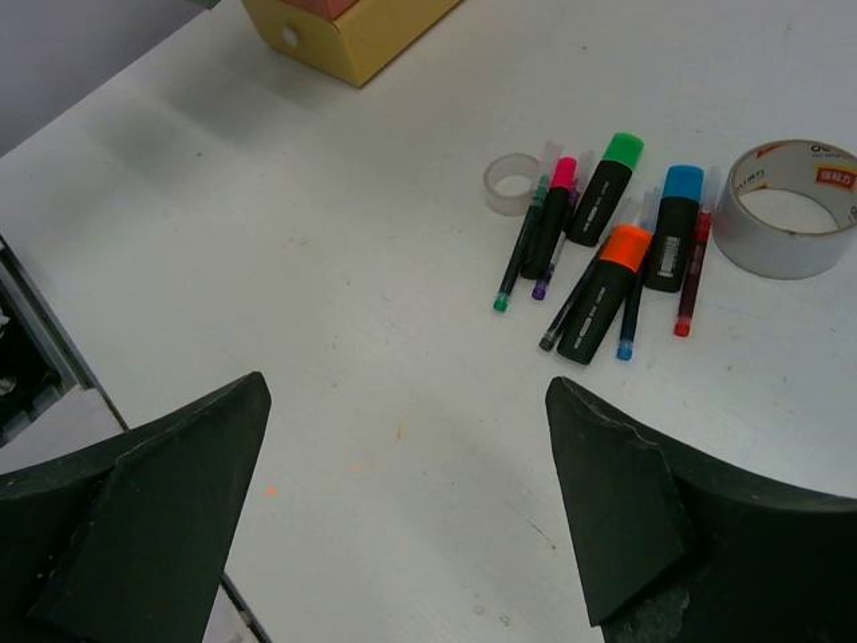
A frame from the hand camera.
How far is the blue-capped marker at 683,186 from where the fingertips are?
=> around 328 mm
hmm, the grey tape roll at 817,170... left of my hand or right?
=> right
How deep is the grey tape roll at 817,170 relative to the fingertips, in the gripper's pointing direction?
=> around 229 mm
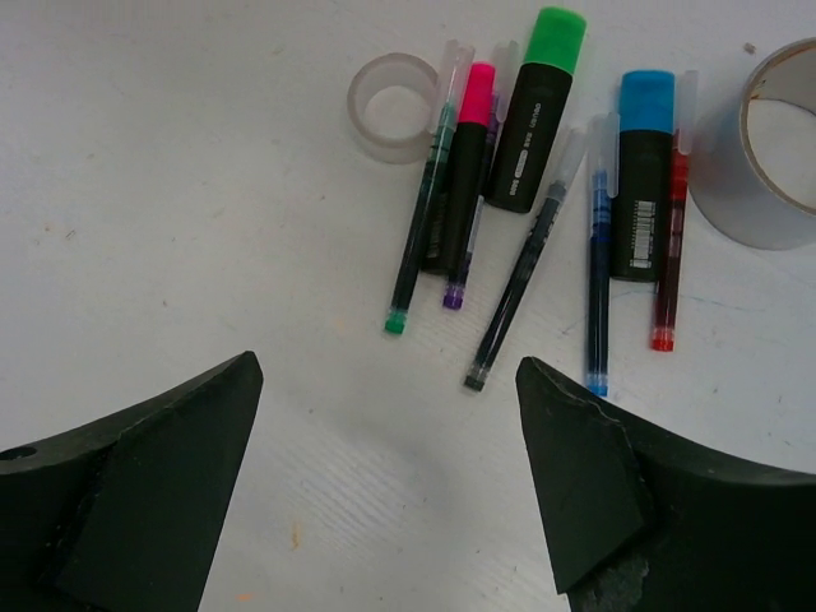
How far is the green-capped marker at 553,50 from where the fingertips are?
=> around 196 mm
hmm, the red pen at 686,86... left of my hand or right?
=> right
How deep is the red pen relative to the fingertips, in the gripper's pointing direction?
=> around 175 mm
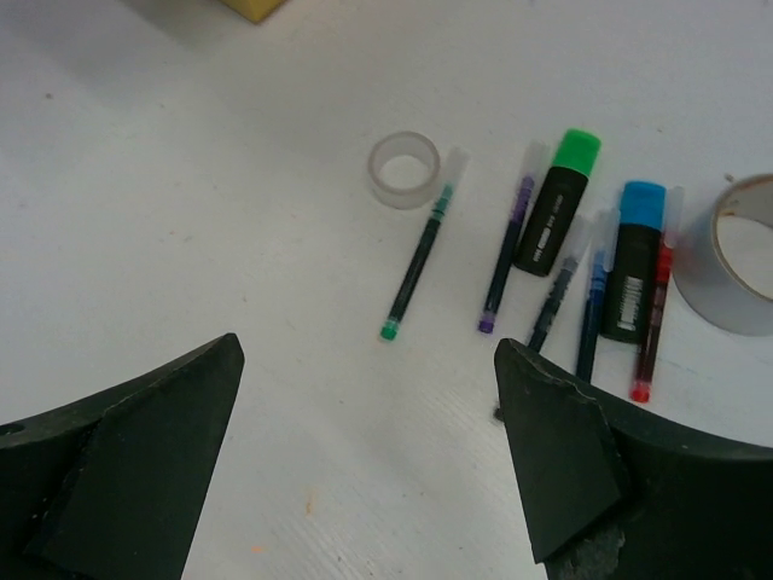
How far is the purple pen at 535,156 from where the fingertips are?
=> around 243 mm
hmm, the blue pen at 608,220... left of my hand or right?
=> right
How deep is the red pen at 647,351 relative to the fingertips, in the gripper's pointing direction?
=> around 69 mm
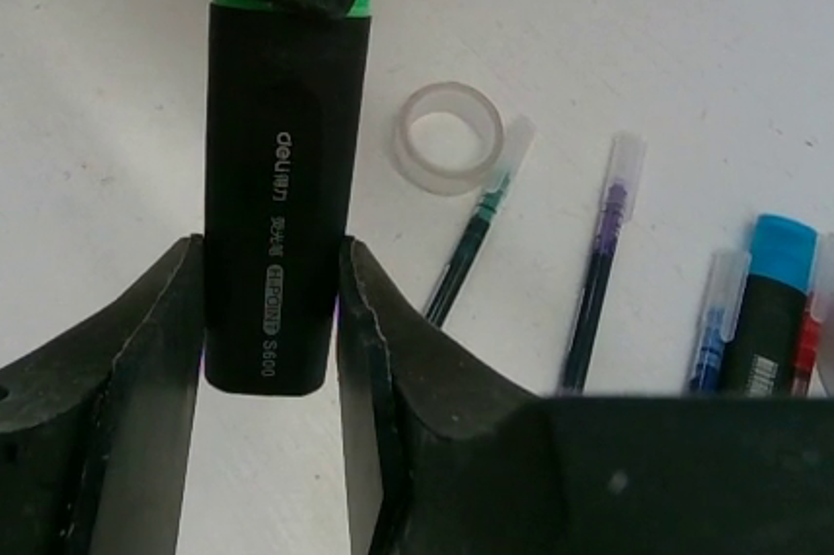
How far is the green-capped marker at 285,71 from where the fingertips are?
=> around 39 mm
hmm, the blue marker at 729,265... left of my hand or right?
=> right
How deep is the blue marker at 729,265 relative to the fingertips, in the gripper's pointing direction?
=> around 104 mm
